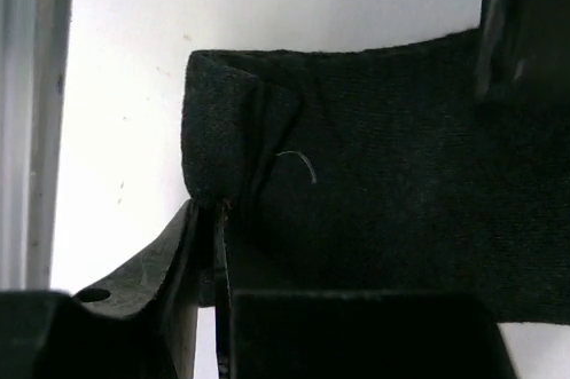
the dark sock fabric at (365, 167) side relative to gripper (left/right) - Right
